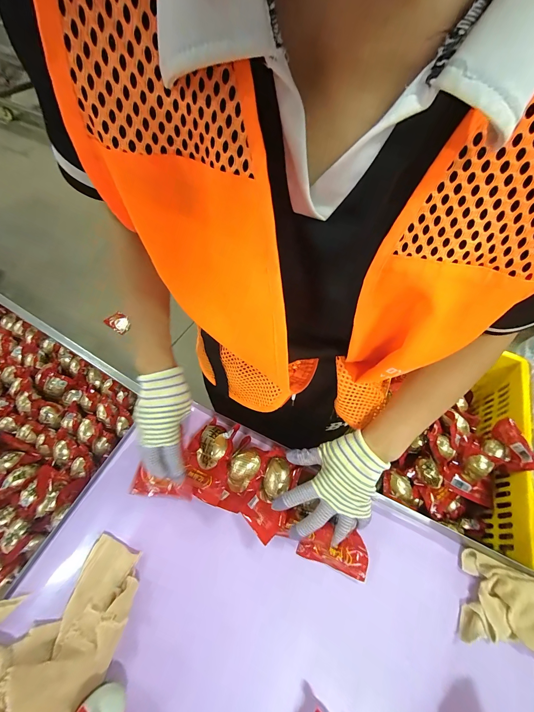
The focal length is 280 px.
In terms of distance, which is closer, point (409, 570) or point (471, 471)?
point (409, 570)

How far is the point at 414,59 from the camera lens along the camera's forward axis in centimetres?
12.9

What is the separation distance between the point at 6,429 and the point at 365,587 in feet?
2.456

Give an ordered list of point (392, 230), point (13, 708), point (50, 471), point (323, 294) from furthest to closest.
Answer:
point (50, 471), point (13, 708), point (323, 294), point (392, 230)

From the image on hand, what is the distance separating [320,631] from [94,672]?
0.272 metres

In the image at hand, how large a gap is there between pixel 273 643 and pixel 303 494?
0.651ft

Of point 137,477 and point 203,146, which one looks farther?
point 137,477

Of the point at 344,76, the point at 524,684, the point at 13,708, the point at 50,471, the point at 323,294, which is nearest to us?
the point at 344,76

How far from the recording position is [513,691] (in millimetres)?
348

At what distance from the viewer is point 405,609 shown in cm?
39.3

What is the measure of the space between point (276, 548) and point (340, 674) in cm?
15.2

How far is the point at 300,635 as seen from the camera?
0.375m

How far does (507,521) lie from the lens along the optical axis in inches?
20.46

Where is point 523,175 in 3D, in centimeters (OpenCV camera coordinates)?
(13.2, -9.3, 14.5)

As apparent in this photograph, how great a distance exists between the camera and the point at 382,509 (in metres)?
0.442

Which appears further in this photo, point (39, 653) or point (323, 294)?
point (39, 653)

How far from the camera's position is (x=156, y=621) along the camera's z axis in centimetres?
37.3

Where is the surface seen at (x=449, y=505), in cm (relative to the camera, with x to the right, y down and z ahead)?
(37.5, 30.7, 57.8)

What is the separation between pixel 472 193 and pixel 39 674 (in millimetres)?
561

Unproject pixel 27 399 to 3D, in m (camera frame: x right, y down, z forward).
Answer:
(-0.522, 0.094, 0.613)

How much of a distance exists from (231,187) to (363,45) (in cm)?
8.8

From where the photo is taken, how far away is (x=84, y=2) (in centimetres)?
12.5

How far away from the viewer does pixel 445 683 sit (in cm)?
34.9
